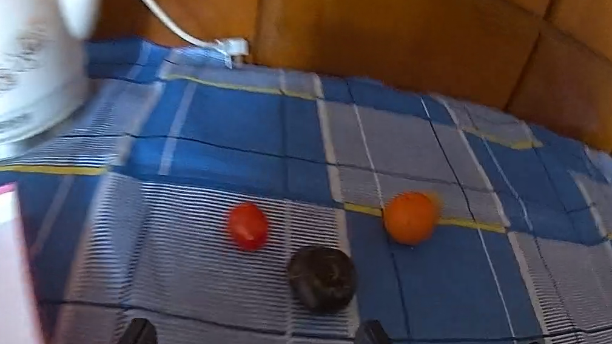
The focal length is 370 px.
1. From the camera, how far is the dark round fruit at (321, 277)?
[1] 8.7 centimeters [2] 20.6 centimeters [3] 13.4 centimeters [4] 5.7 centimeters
[2]
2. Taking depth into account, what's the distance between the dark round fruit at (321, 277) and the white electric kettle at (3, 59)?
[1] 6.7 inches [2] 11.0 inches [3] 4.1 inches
[2]
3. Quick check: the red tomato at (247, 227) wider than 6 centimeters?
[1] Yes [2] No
[2]
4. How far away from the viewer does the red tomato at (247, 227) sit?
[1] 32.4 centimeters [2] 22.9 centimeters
[2]
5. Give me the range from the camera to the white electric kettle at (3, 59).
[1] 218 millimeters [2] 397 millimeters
[1]
